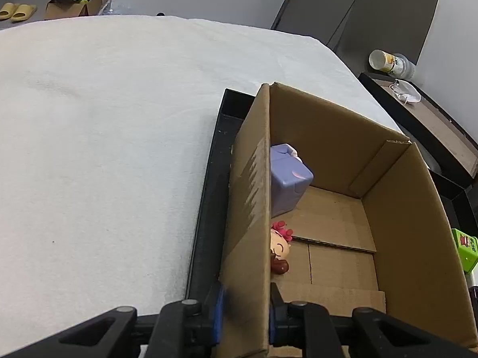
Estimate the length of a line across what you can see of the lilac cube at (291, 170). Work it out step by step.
Real span ~ 5.0 cm
Edge pixels: (291, 146), (292, 209)
Span in the image = sqrt((292 - 291)**2 + (209 - 146)**2) = 63 px
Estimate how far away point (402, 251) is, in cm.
22.5
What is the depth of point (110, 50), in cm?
31.8
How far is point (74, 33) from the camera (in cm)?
31.8
